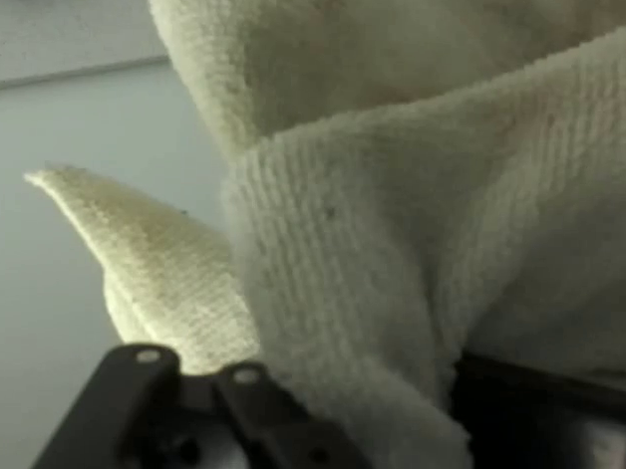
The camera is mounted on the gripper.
(1) Where along the depth axis is the point at [22, 14], counting from the camera?
(1) 40.7 cm
(2) 57.5 cm
Solution: (2) 57.5 cm
(2) Determine whether the point at [432, 47] is located at a distance greater than 20 cm from the camera.
(1) Yes
(2) No
Solution: (2) No
(3) What's the range from the camera to the point at [592, 398]?
(1) 20.1 cm
(2) 12.1 cm
Solution: (2) 12.1 cm
(4) farther from camera: the point at [473, 129] than the point at [17, 188]?
(1) Yes
(2) No
Solution: (2) No
(5) Camera distance of the point at [35, 342]?
(1) 18.5 cm
(2) 31.8 cm
(3) 54.4 cm
Solution: (3) 54.4 cm
